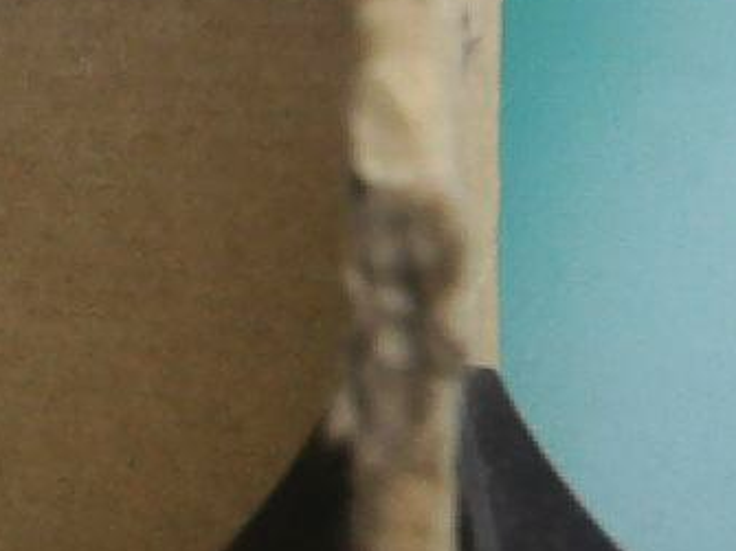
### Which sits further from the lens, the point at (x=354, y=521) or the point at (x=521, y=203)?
point at (x=521, y=203)

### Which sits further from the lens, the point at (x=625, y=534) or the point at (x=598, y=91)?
point at (x=598, y=91)

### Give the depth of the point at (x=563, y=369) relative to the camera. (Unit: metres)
0.417

